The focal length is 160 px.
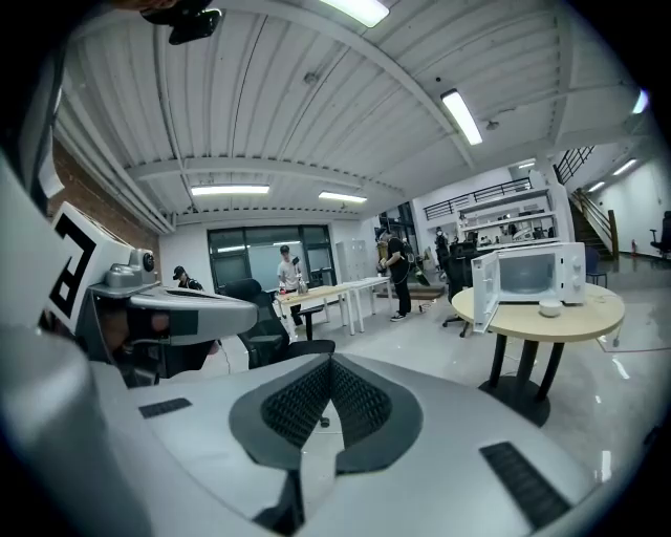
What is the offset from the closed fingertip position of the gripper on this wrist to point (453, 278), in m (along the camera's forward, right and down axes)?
(1.504, 1.470, -0.004)

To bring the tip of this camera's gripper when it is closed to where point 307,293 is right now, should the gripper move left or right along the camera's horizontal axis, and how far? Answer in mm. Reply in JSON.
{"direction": "left", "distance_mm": 318}

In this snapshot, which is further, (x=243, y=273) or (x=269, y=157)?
(x=243, y=273)

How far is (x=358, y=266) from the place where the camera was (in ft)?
15.902

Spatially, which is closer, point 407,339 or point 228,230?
point 407,339

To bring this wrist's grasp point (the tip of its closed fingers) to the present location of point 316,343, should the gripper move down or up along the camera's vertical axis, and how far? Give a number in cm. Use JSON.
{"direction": "down", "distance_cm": 53.8}

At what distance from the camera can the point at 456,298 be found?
840mm

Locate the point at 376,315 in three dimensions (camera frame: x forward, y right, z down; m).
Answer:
(3.101, 0.948, 0.829)

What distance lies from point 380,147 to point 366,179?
103.8 centimetres

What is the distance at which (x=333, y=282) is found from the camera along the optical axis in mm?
5253

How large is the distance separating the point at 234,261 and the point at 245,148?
106.76 inches

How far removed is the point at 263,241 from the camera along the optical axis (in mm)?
4091

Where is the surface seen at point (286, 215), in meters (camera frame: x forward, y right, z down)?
(4.104, -1.181, -1.603)

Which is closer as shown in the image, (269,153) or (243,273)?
(269,153)

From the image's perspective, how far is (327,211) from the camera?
4805 mm

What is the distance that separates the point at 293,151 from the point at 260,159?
1.656 feet

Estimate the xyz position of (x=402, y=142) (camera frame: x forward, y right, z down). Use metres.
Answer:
(2.022, 1.174, -2.160)

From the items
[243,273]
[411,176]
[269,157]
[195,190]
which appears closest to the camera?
[195,190]

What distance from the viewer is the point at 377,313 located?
3200 millimetres

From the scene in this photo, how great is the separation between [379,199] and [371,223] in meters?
1.189

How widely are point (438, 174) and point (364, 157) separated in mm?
2146

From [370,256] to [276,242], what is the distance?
3.012 m

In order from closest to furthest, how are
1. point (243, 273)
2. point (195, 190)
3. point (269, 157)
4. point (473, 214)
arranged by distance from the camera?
point (195, 190)
point (269, 157)
point (473, 214)
point (243, 273)

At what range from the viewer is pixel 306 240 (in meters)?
4.771

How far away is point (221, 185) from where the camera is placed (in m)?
1.855

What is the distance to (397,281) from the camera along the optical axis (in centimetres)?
250.0

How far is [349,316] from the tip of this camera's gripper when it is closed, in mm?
2358
